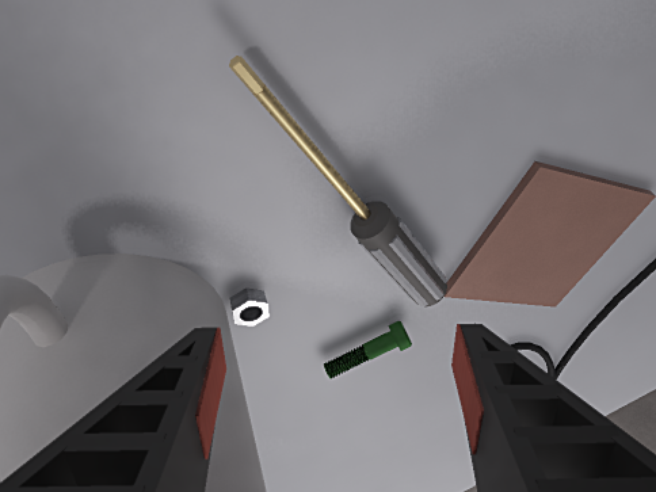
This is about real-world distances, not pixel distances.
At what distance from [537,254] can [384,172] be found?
0.295 feet

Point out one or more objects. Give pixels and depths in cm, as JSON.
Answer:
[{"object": "mug", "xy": [72, 370], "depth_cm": 15.7}, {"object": "screwdriver", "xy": [367, 218], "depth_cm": 19.6}, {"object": "nut", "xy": [250, 312], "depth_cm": 22.4}, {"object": "bolt", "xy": [370, 350], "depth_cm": 25.4}, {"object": "tile", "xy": [546, 237], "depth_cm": 24.2}]

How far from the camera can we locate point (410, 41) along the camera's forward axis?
0.17 metres

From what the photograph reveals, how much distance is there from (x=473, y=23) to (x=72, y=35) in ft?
0.35

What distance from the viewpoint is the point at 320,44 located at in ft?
0.53

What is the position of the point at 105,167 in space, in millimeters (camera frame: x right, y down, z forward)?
(-62, -22, 168)

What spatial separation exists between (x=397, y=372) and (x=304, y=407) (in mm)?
49

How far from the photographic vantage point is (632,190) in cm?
23.7

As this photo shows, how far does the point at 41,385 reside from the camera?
0.508 feet

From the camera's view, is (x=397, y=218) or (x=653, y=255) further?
(x=653, y=255)

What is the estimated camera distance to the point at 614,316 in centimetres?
31.4

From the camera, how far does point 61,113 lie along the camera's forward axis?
0.506 feet

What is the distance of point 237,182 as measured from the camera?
7.26 inches

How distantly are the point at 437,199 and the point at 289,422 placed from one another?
0.14 m

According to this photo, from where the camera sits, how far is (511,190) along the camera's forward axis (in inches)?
8.75

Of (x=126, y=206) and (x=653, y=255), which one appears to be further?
(x=653, y=255)

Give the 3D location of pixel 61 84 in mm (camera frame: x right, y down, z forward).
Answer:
(-66, -40, 149)
